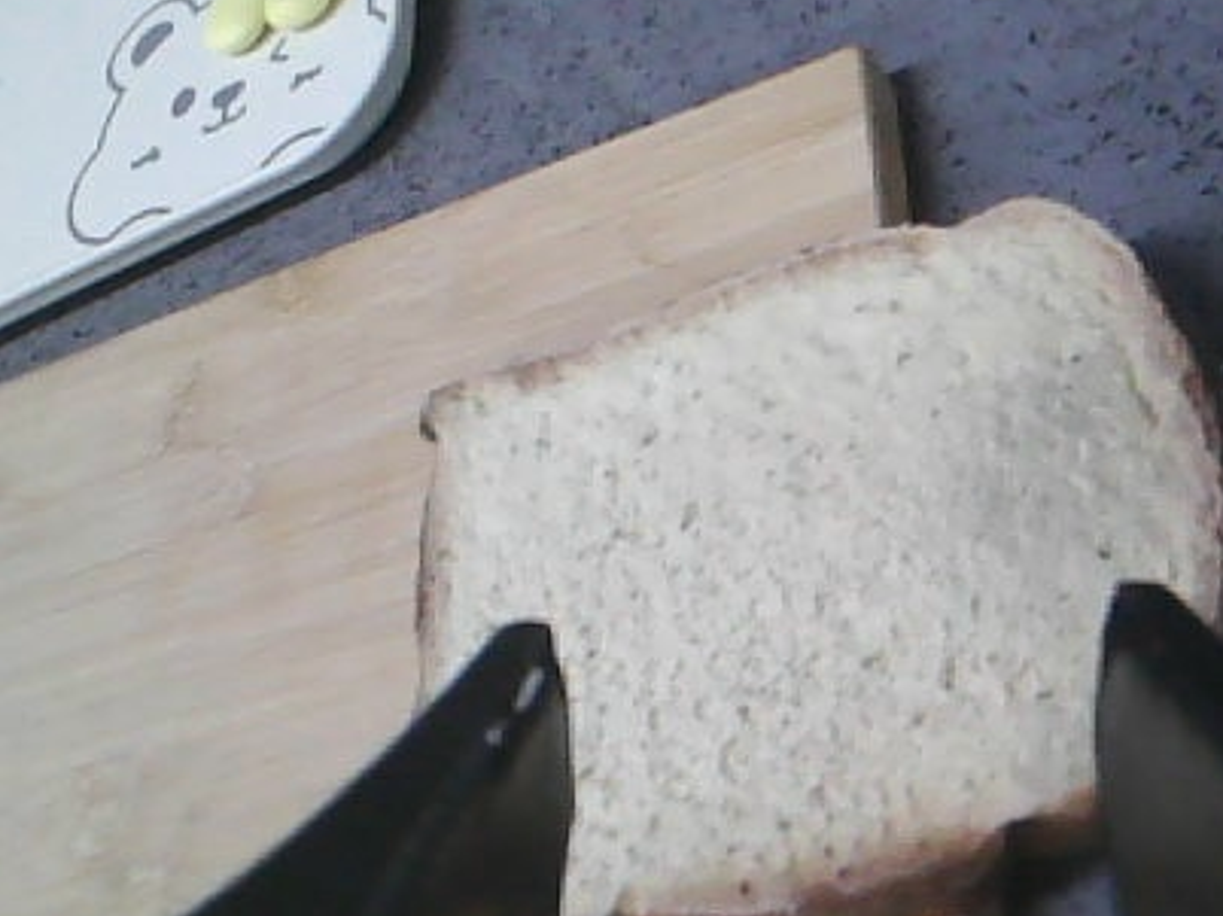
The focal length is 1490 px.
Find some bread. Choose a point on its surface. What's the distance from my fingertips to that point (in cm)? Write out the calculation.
Where the fingertips would meet: pixel (853, 716), depth ≈ 11.7 cm
Bread: pixel (819, 521), depth ≈ 22.7 cm
Forward = object depth - fingertip depth = 22.7 - 11.7 = 11.0 cm
Right of the fingertips ≈ -0.2 cm
Down from the fingertips ≈ 0.1 cm
Distance = sqrt(forward^2 + right^2 + down^2) = sqrt(11.0^2 + (-0.2)^2 + 0.1^2) = 11.0 cm
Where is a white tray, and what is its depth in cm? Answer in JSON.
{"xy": [44, 135], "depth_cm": 45.5}
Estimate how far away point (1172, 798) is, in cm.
9.3
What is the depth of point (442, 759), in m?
0.090
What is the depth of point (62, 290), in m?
0.397
